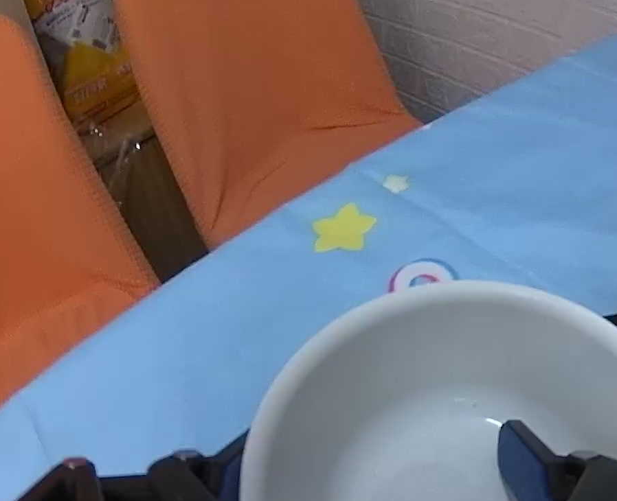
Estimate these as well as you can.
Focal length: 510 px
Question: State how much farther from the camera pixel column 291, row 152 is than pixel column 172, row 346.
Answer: 21 in

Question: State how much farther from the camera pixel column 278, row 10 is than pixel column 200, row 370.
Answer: 18 in

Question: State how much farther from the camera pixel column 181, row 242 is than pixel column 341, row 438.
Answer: 33 in

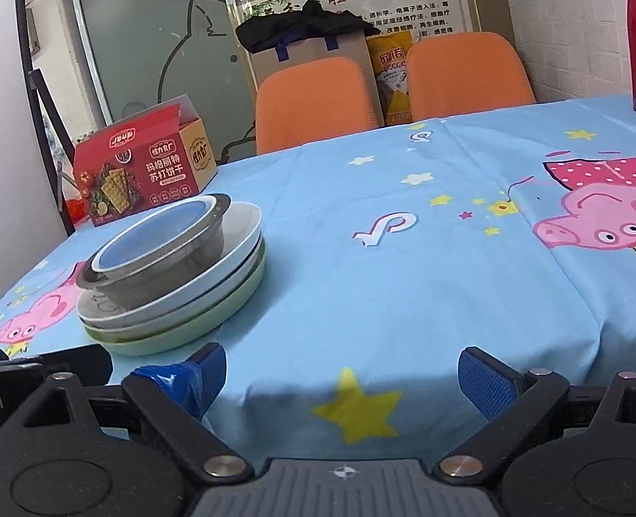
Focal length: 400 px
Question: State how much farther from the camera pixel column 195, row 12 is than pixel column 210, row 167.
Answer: 29 in

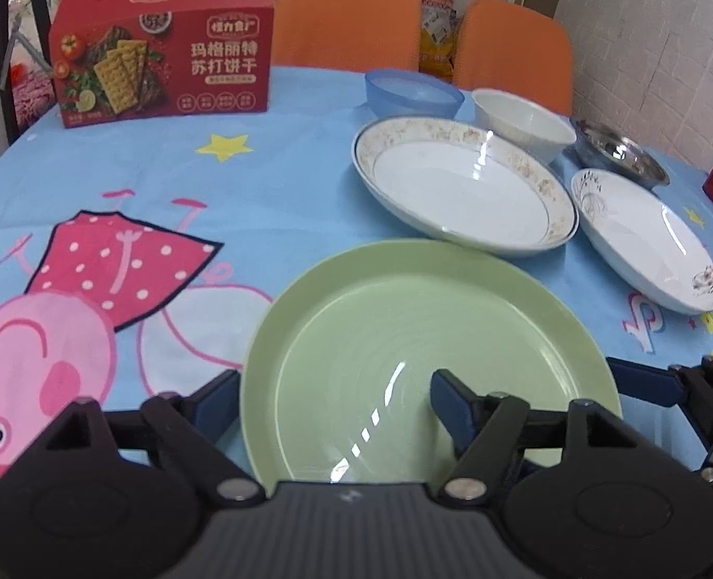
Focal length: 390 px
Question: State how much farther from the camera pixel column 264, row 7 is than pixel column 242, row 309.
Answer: 3 in

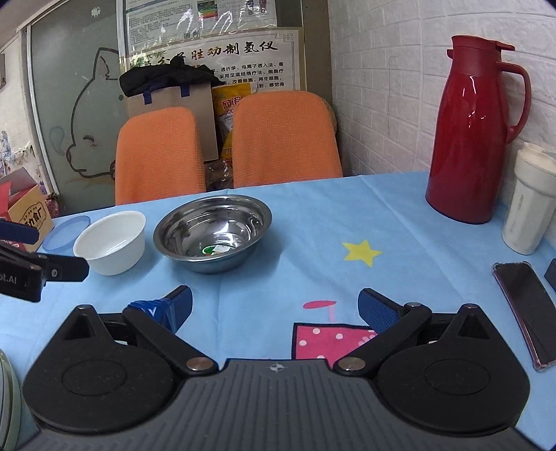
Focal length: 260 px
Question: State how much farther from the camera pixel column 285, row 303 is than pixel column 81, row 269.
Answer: 4 in

